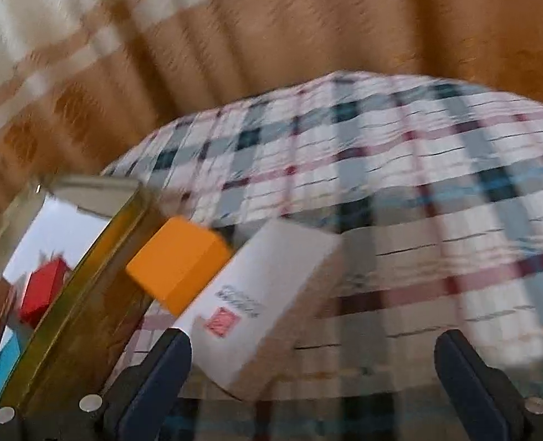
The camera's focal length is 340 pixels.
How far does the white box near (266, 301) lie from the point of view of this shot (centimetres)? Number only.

12.8

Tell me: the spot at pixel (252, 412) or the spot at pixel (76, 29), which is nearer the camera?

spot at pixel (252, 412)

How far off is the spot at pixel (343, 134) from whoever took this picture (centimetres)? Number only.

23.0

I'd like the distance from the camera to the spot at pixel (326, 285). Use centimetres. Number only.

13.5

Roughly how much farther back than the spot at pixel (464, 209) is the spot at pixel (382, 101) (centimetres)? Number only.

8.8

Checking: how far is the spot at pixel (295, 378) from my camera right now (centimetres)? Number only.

12.7

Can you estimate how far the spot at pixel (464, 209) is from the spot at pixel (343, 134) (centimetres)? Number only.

10.6

